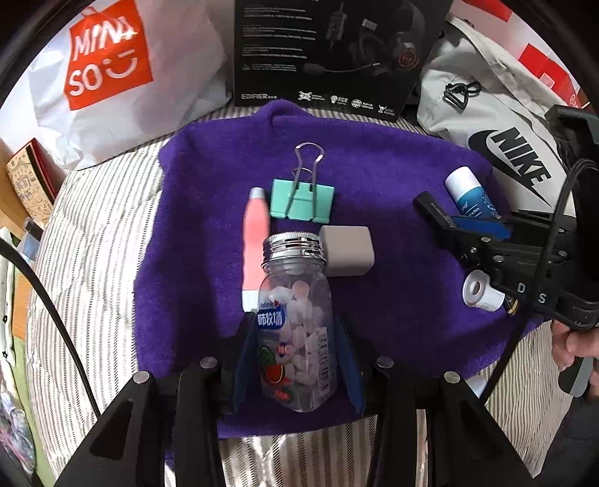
Of the purple towel at (393, 168) and the pink tube at (255, 239), the more remote from the camera is the purple towel.
Pixel (293, 346) has a depth from the camera of 9.2 centimeters.
Of pixel (117, 203) and pixel (337, 355), the one in front from the camera's view is pixel (337, 355).
From where the picture was taken, pixel (351, 239) is about 13.2 centimeters away.
The purple towel at (393, 168) and the pink tube at (255, 239) sit about 15.3 centimeters from each other.
Looking through the camera, pixel (410, 352) is about 13.5 centimeters away.
Pixel (116, 295) appears at a camera distance of 13.1 centimeters.
